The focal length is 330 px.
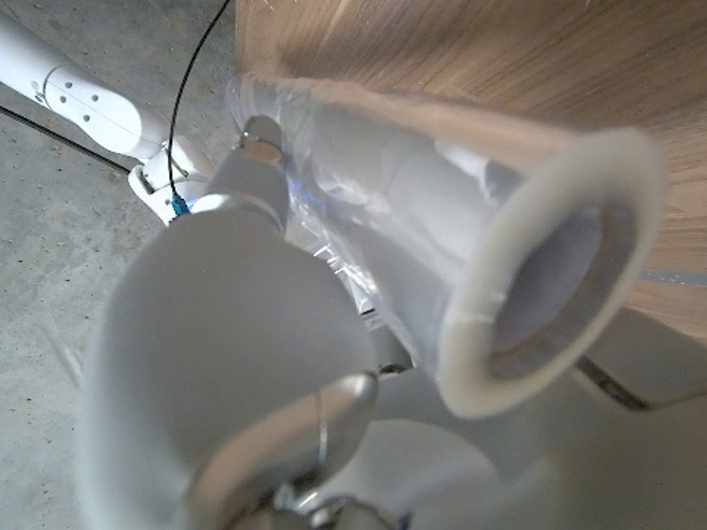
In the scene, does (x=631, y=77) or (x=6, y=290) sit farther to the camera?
(x=6, y=290)

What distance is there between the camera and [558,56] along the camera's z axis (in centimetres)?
20.8

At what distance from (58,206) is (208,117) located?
0.356 m

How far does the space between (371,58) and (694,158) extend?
0.907ft

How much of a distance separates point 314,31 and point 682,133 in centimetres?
33.7

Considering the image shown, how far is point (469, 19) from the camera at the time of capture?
0.233 m

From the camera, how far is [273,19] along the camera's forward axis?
39.2 cm

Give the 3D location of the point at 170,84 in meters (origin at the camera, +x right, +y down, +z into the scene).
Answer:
(-0.424, -0.389, 0.834)

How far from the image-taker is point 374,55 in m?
0.325

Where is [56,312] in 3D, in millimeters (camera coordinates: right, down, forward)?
(-623, 95, 771)

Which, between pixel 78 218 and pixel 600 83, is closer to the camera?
pixel 600 83

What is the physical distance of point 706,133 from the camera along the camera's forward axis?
18.0 cm

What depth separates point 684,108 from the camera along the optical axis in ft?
0.587

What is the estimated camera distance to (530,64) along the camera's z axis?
0.738 ft

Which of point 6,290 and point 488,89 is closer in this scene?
point 488,89

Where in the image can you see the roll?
[551,287]

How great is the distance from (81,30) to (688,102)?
3.398 feet

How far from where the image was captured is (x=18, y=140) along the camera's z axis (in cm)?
73.4
